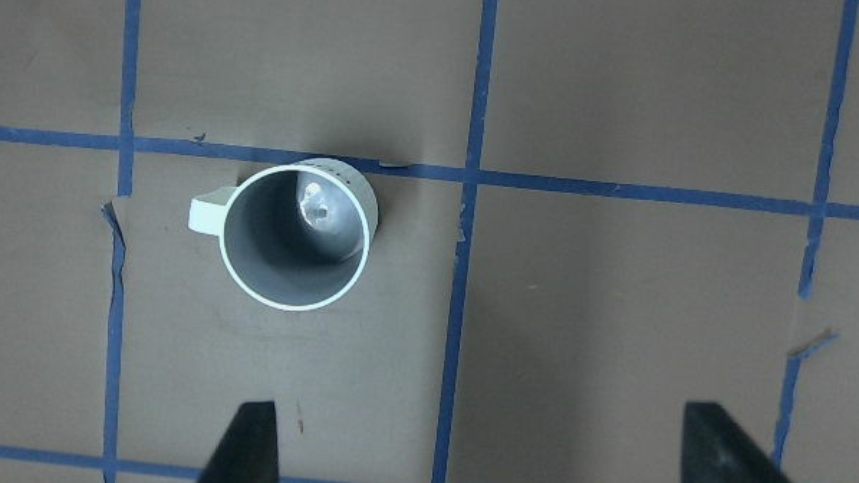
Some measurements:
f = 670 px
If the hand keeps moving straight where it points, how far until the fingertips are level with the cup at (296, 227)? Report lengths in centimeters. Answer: 30.5 centimeters
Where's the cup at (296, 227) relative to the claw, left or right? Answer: left
